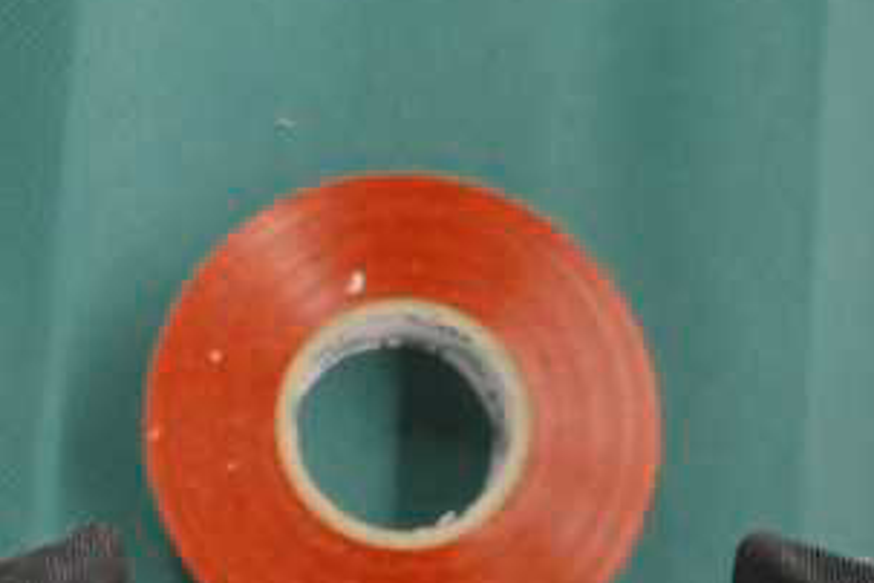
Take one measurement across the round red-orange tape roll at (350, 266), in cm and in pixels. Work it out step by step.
True size ≈ 7.4 cm
Edge pixels: (145, 430), (659, 430)
Size in the image = 659 − 145 = 514 px
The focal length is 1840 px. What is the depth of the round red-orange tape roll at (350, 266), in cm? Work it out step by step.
Depth = focal length × true size / size in the image = 1840 × 7.4 / 514 = 26.5 cm
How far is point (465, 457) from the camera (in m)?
0.282
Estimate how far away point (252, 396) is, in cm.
26.3
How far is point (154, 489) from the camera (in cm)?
25.8
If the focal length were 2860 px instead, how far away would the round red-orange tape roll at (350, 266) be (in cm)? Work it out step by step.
Depth = focal length × true size / size in the image = 2860 × 7.4 / 514 = 41.2 cm
